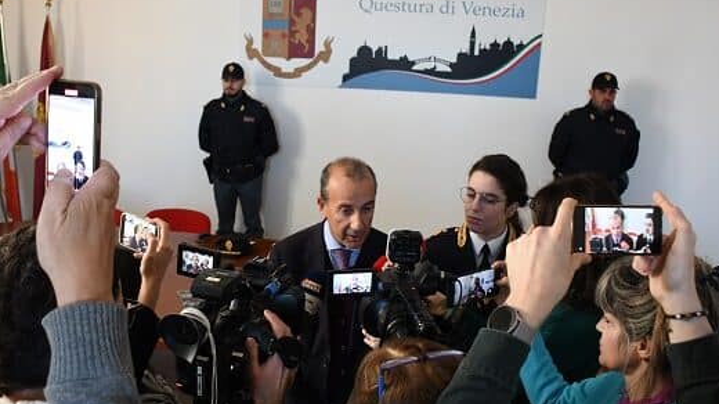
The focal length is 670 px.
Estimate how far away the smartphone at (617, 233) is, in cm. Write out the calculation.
Opposite edges: (572, 232), (663, 232)
Actual size across the line of sight ≈ 13.3 cm
Size in pixels = 663 - 572 = 91 px
Depth = focal length × actual size / size in pixels = 670 × 13.3 / 91 = 97.9 cm
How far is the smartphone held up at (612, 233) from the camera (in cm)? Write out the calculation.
Opposite edges: (572, 232), (663, 232)
Actual size across the line of sight ≈ 13.3 cm
Size in pixels = 663 - 572 = 91 px
Depth = focal length × actual size / size in pixels = 670 × 13.3 / 91 = 97.9 cm
